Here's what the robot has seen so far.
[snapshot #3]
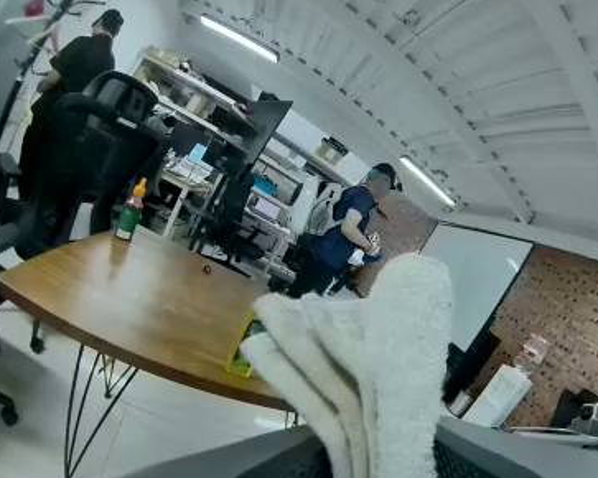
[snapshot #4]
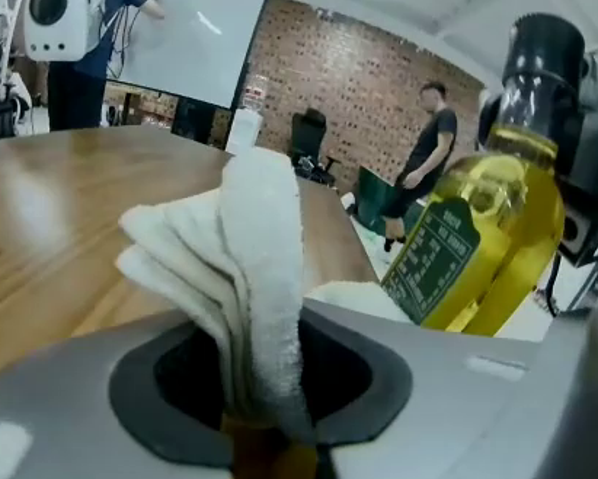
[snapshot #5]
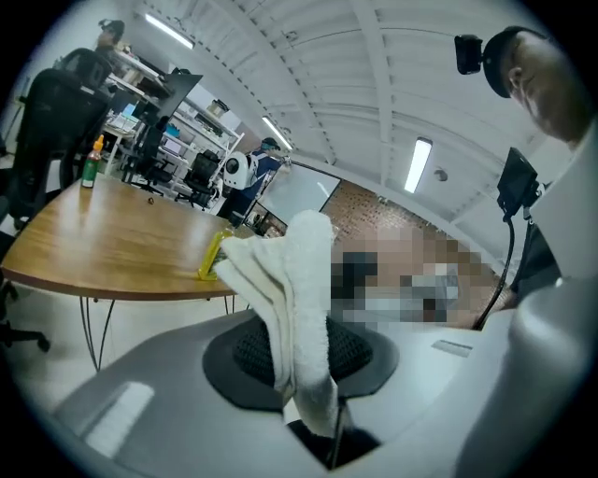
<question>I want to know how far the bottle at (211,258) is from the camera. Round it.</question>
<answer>1 ft</answer>
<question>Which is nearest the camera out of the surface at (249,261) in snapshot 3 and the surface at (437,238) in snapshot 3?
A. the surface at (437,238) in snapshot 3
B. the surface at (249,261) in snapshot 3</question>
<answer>A</answer>
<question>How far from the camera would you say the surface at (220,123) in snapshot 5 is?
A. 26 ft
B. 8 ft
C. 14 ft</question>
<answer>B</answer>
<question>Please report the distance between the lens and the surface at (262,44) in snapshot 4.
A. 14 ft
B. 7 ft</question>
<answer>B</answer>
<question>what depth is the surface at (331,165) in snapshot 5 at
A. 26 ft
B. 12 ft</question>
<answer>B</answer>
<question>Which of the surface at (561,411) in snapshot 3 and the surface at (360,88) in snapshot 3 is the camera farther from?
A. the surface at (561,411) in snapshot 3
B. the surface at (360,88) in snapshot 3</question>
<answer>B</answer>
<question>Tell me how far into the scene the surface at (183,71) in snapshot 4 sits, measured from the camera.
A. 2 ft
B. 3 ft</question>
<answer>B</answer>
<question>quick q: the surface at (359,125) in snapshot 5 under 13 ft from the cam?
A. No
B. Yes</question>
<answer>B</answer>
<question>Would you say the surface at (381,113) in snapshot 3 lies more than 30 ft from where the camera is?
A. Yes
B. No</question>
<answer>B</answer>
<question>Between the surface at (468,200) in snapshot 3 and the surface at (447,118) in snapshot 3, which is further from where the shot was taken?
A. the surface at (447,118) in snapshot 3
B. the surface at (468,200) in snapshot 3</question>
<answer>B</answer>
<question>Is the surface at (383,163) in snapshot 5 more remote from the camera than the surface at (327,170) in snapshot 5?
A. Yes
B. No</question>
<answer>B</answer>
